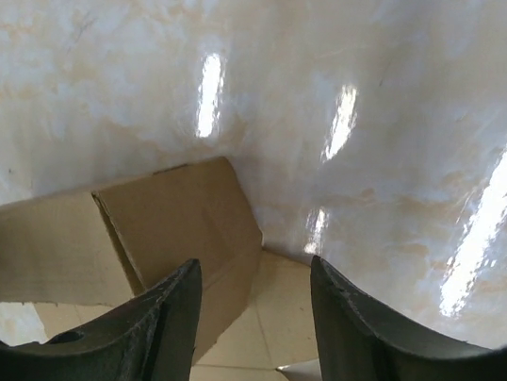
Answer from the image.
The left-right offset of the cardboard located at (x=87, y=246) with respect to the end effector is 6.4 centimetres left.
